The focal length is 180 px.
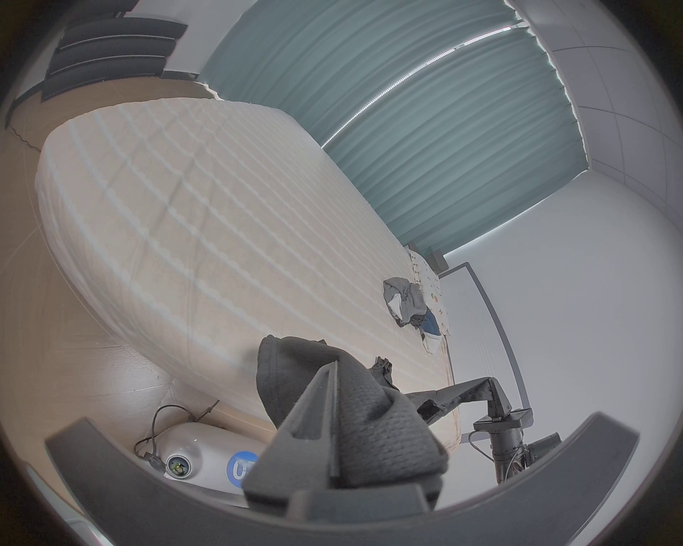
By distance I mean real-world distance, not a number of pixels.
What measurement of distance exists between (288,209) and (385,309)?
534 millimetres

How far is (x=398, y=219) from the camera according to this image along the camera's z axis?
1.80 m

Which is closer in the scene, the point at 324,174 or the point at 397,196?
the point at 324,174

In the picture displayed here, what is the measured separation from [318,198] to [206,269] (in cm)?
58.6

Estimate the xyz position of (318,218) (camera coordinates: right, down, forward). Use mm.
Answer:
(-82, -205, 672)

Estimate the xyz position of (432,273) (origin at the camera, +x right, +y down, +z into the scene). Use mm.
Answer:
(869, 4, 1627)

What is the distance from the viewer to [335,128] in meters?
1.34

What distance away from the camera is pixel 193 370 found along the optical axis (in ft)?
0.77

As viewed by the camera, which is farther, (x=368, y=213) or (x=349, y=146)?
(x=349, y=146)

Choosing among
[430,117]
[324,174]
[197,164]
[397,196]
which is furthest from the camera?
[397,196]

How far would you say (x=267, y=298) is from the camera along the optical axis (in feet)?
1.19

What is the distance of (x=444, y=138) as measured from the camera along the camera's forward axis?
1.23 metres

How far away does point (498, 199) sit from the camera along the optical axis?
1422mm

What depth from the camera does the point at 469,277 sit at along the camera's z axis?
145.9 cm

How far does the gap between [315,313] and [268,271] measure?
0.496 feet

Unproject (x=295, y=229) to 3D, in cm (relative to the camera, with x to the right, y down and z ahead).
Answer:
(-13.3, -13.0, 53.6)

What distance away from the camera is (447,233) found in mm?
1794

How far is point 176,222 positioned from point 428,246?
2.14 meters

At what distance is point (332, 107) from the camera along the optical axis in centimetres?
122.6

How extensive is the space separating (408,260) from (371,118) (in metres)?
1.25

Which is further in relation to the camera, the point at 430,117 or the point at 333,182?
the point at 430,117

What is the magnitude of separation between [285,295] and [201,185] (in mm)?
322

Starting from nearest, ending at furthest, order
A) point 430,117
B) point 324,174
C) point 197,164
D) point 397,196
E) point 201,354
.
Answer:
point 201,354 → point 197,164 → point 324,174 → point 430,117 → point 397,196
